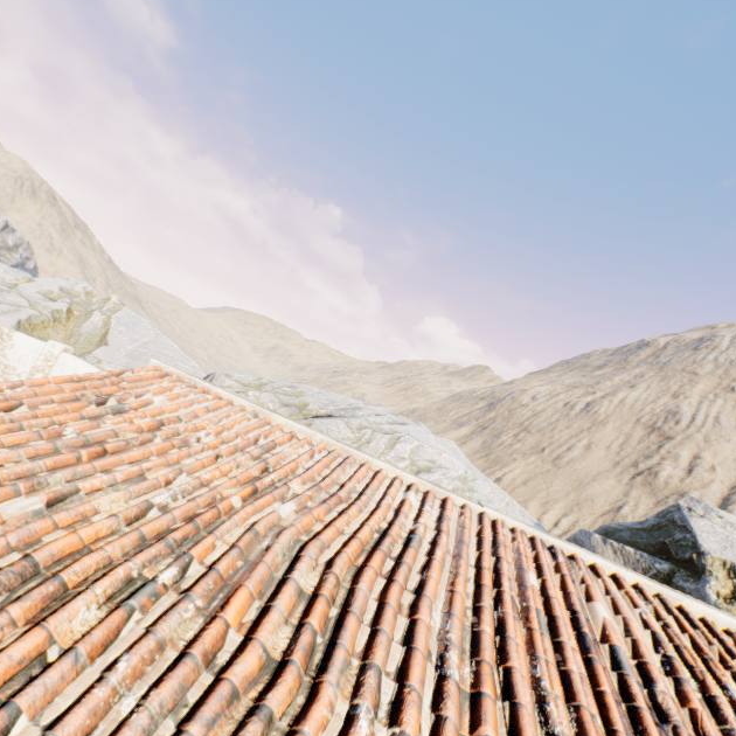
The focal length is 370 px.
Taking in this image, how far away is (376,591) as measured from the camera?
2.42m

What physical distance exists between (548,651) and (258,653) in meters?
1.78

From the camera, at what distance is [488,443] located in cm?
4470

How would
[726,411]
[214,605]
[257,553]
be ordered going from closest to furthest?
[214,605] < [257,553] < [726,411]

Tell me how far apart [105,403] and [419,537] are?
124 inches

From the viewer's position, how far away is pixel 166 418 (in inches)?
140

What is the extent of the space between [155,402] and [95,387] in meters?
0.61

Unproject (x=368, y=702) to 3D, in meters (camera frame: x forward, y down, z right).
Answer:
(1.69, 1.51, 0.00)

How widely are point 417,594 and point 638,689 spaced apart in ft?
4.53

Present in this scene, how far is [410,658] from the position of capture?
6.52ft

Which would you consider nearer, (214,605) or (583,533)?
(214,605)

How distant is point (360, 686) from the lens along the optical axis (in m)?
1.77

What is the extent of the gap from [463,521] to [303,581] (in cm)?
182

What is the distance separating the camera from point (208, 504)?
2.70 metres

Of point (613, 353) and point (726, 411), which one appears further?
point (613, 353)

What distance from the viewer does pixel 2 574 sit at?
1.73 meters

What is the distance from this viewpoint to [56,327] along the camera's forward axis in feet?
65.2

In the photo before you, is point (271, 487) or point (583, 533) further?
point (583, 533)

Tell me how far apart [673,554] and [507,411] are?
40649 mm

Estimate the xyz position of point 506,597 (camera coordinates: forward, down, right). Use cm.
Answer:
(267, 163, 98)

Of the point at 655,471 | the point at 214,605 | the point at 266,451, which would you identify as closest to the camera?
the point at 214,605

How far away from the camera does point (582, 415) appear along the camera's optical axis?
147 feet

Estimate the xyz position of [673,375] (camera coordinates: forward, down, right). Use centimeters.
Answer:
(4893, 105, 3974)
